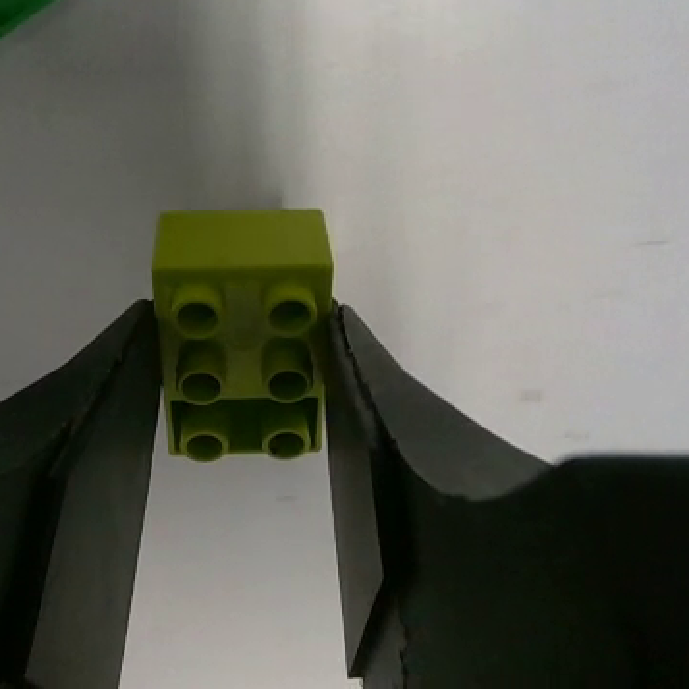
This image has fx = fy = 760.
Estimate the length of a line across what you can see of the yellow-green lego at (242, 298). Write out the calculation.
True size ≈ 4.7 cm
Endpoints: (241, 213), (246, 452)
Size in the image = √((246 − 241)² + (452 − 213)²) = 239 px
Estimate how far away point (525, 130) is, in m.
0.16
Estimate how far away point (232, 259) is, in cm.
13.2
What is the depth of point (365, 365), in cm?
10.9
